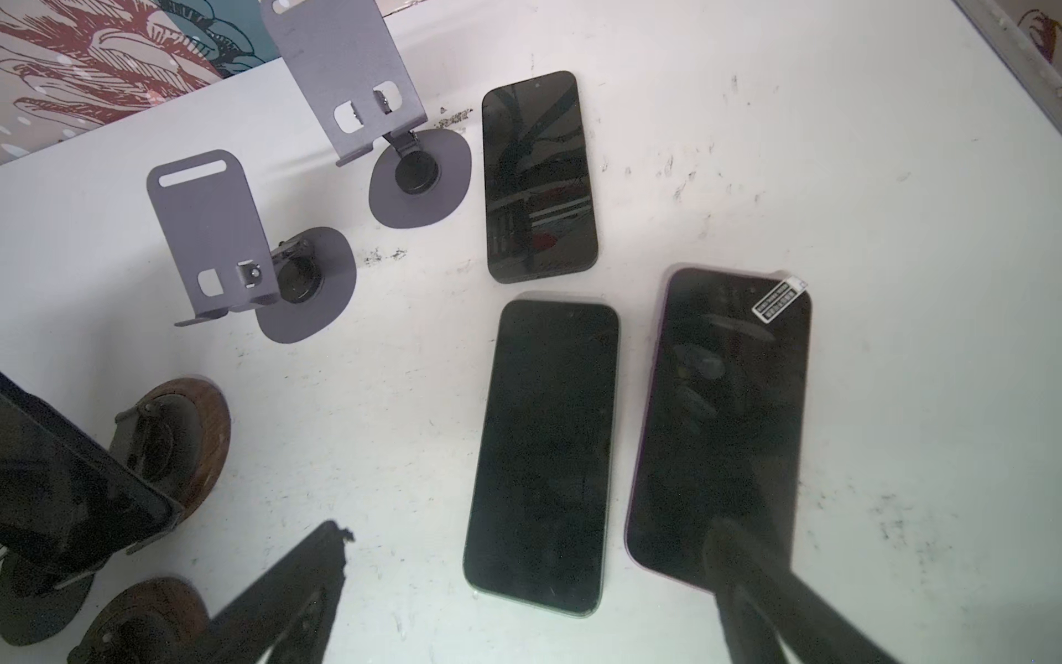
Side to side, the width of the green-edged phone at [546, 454] is about 70 mm.
A string stretched from the purple-edged phone at [725, 415] to the green-edged phone at [546, 454] would measure 92 mm.
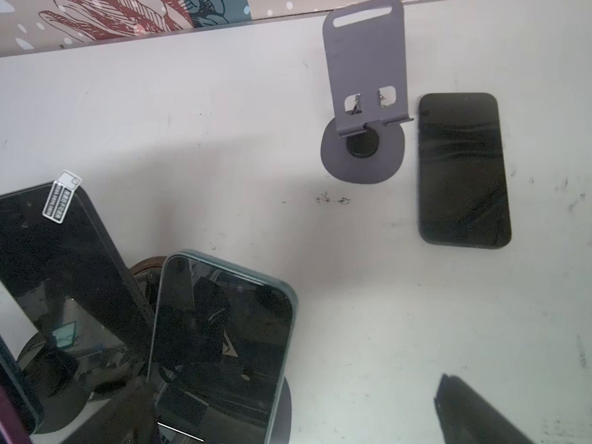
Side to side, the width of the empty purple phone stand at [364, 66] is about 60 mm.
A string stretched from the teal-edged phone at [219, 350] to the black phone at [464, 171] would measure 249 mm.
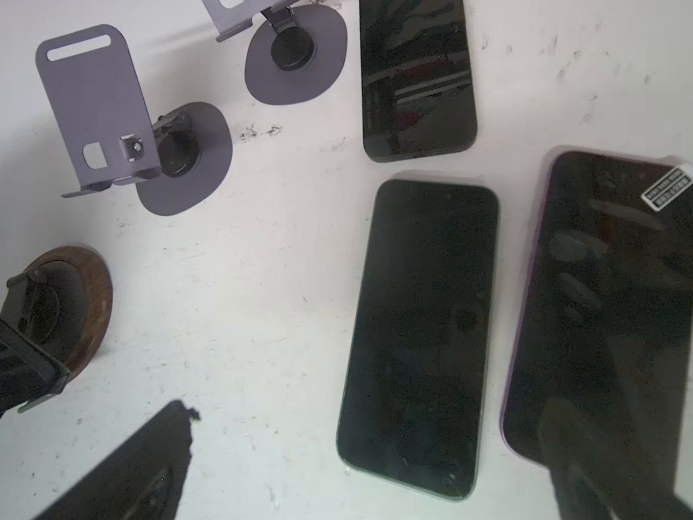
A string stretched from the black phone at [419, 336] to the purple-edged phone at [609, 297] would measure 95 mm.
